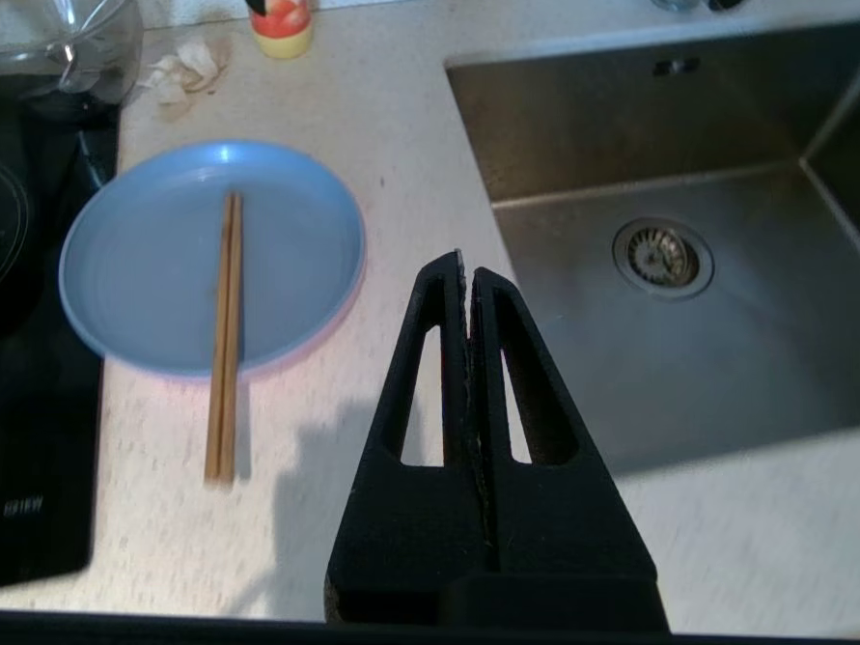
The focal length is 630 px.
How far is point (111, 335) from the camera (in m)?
0.41
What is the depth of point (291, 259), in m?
0.45
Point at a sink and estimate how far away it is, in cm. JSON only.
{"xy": [747, 269], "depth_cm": 71.9}
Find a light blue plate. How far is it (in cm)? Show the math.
Pixel: (166, 260)
Edge pixels: (64, 309), (361, 217)
Size in pixels = √((361 - 64)² + (309 - 217)²) = 311 px
True size ≈ 20.8 cm
Distance = focal length × true size / size in pixels = 630 × 20.8 / 311 = 42.1 cm
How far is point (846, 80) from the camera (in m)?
0.71
